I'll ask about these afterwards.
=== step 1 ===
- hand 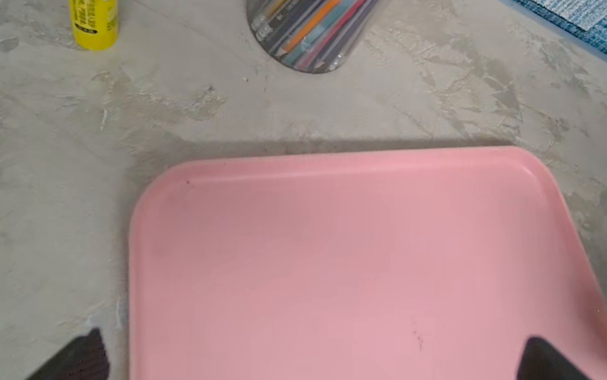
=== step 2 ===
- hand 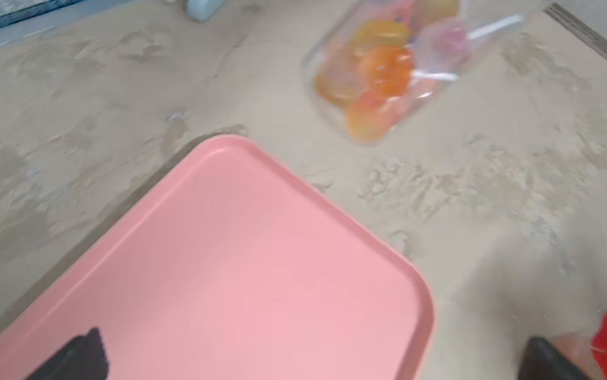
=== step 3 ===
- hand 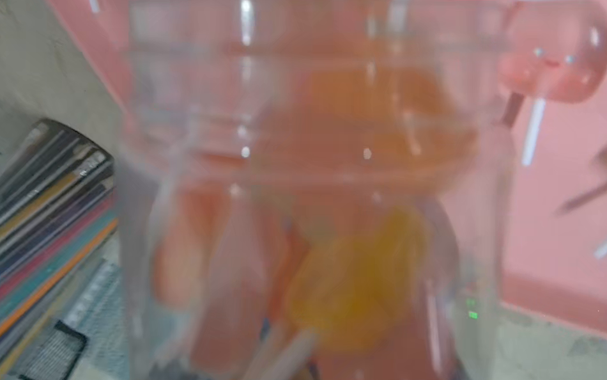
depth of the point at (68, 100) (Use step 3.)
The point at (68, 100) sits about 9.3 inches away.
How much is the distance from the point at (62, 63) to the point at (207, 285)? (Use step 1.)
Around 5.5 inches.
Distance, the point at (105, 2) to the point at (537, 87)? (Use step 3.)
My estimate is 5.4 inches.
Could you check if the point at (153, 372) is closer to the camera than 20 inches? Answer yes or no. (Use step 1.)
yes
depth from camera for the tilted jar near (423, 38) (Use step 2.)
Its depth is about 6.7 inches.
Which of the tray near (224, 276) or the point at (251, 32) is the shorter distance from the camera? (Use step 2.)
The tray near (224, 276).
